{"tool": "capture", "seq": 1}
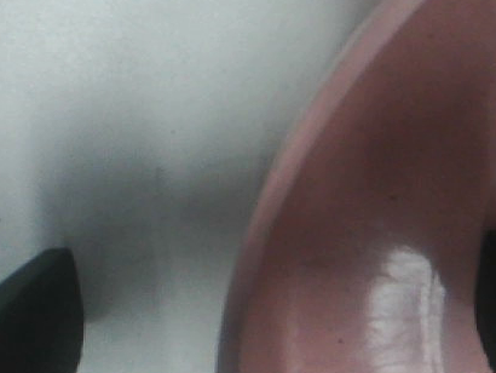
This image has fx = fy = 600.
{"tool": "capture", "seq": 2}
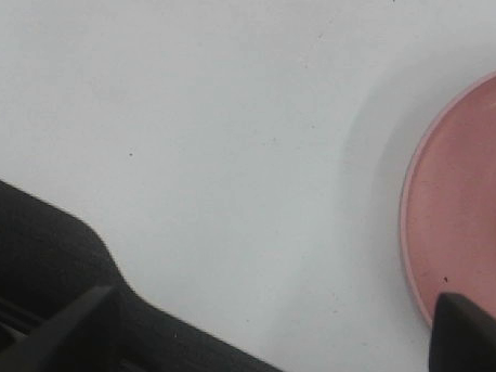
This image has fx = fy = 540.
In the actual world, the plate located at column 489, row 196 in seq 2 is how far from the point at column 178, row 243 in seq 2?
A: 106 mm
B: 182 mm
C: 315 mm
B
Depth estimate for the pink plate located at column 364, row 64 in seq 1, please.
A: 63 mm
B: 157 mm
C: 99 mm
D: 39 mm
C
